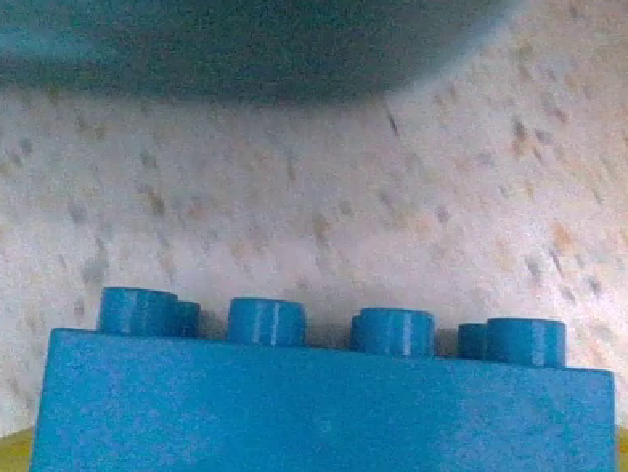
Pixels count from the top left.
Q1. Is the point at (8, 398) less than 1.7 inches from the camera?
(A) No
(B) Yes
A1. A

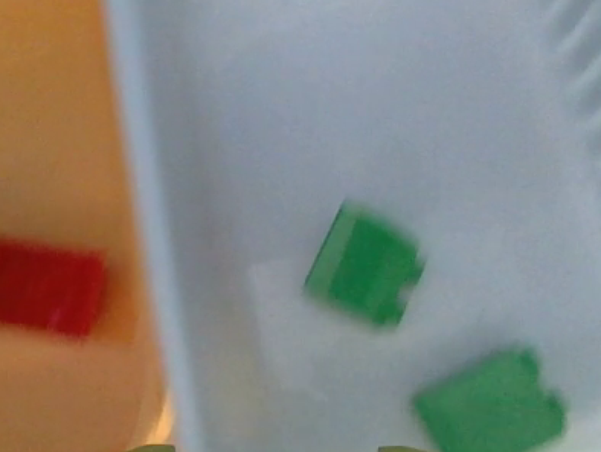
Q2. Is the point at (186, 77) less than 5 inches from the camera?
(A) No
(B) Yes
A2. A

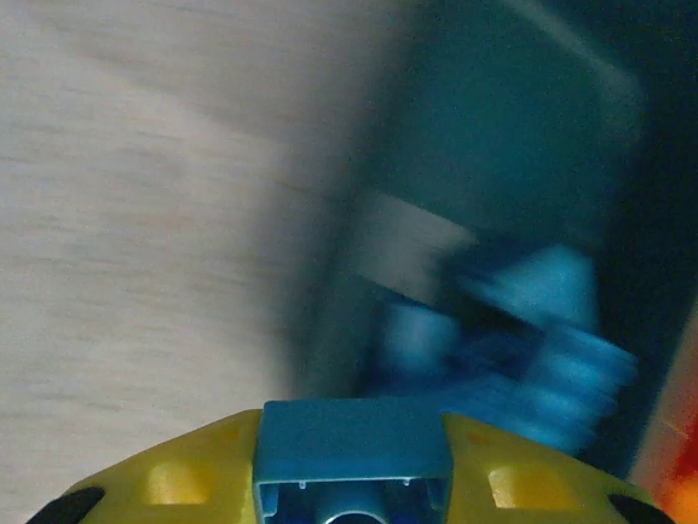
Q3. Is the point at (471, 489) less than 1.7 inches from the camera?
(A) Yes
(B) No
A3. B

